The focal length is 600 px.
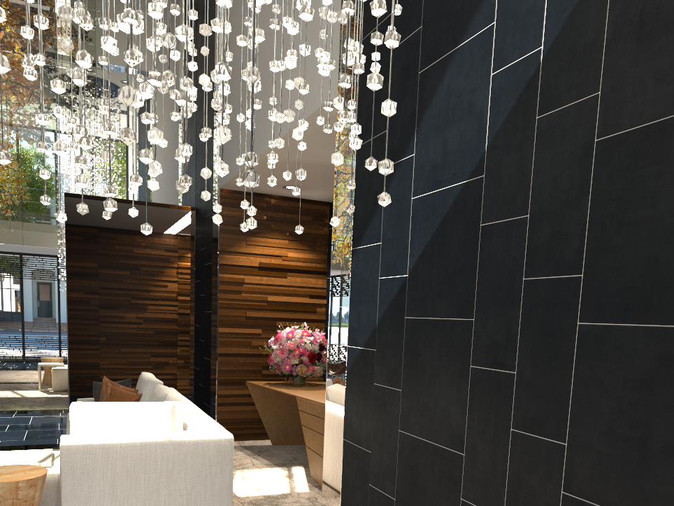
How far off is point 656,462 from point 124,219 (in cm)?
893

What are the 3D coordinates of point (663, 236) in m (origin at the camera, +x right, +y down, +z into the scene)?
(0.89, -0.04, 1.70)

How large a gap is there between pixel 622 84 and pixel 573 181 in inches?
11.5

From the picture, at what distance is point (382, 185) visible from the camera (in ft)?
10.8

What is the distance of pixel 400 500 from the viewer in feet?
9.18

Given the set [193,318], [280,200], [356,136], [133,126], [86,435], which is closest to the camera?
[356,136]

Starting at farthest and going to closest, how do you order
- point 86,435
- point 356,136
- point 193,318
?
point 193,318
point 86,435
point 356,136

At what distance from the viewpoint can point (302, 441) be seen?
661cm

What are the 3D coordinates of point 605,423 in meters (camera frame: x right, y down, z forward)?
(0.82, 0.51, 1.76)

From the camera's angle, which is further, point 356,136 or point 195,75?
point 195,75

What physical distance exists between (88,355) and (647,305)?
32.6 ft

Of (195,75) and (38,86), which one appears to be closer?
(38,86)

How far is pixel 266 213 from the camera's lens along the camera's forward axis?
7.07 m

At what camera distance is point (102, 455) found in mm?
3431

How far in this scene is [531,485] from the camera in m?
2.00

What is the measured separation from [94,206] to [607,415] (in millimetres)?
7836

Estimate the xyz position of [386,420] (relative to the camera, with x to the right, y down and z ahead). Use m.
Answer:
(0.26, 0.85, 3.01)

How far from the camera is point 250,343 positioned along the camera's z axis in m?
6.85

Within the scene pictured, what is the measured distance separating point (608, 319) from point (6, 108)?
6.46 metres

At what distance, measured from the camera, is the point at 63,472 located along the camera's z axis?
334 centimetres

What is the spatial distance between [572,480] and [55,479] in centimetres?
311

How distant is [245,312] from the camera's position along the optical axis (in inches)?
270

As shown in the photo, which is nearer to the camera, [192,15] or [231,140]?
[192,15]
